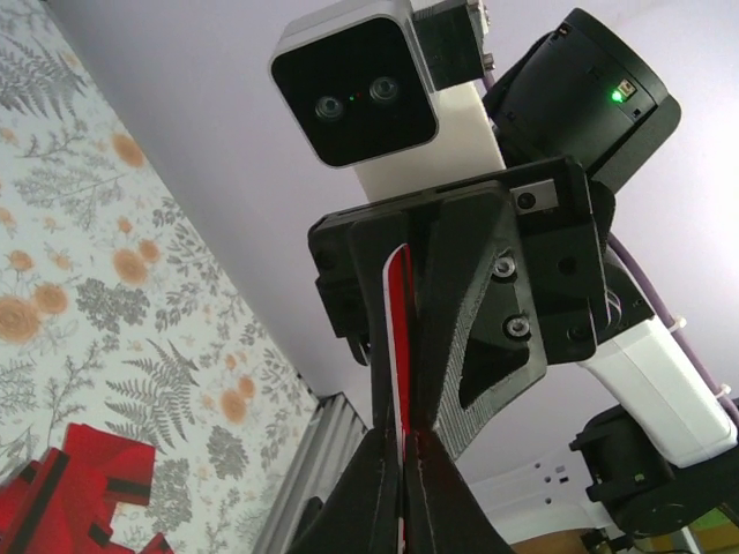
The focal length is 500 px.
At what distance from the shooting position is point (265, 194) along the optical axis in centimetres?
72.0

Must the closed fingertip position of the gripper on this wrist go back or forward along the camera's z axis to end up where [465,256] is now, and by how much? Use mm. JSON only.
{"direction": "forward", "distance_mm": 39}

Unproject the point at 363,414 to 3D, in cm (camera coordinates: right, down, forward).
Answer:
(-1.0, 23.2, 84.5)

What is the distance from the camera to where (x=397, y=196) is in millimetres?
185

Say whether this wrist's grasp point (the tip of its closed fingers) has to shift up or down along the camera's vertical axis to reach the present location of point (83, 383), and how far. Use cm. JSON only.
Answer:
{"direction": "down", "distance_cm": 5.8}

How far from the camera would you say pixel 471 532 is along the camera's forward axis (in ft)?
0.185

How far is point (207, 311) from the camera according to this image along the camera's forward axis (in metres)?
0.630

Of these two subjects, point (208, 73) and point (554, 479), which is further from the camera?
point (208, 73)

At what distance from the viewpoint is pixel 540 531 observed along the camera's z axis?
0.424 meters

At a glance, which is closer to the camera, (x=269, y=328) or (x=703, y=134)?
(x=703, y=134)

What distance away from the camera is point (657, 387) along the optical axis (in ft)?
1.046

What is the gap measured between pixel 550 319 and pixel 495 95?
11.6cm

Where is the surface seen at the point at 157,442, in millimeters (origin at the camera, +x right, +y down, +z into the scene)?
(-200, 157, 480)

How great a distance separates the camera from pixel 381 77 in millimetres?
142

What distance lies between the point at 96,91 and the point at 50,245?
25.4cm

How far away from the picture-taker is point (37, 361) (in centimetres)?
41.4

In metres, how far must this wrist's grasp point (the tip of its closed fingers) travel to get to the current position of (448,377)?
0.024

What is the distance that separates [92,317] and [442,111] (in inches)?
17.06

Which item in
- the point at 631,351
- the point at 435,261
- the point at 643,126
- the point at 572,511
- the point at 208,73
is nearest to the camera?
the point at 435,261

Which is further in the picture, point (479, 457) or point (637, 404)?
point (479, 457)

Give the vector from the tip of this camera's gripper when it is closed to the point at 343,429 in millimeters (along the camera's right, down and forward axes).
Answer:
(-46, 204, 686)

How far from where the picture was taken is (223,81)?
0.671 metres

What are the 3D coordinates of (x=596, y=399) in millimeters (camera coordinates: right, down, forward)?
(349, 189, 750)

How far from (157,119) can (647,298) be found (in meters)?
0.662

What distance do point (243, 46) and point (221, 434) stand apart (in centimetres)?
48.1

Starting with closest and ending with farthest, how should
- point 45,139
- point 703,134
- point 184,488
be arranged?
point 184,488 → point 45,139 → point 703,134

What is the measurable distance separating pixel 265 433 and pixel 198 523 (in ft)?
0.506
